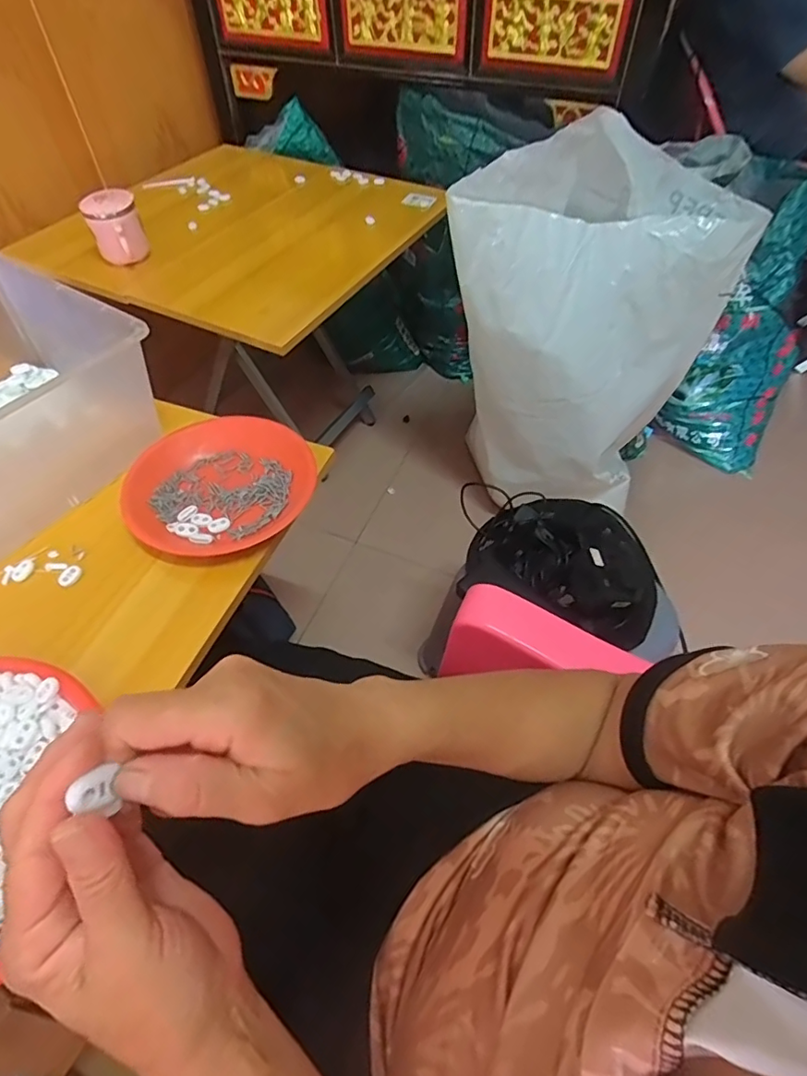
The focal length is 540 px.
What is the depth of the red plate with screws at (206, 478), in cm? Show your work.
Edges: (121, 486), (316, 486)
Physical size ≈ 21.0 cm
Apparent size = 316 - 121 = 195 px
Depth = focal length * physical size / apparent size = 540 * 21.0 / 195 = 58.2 cm
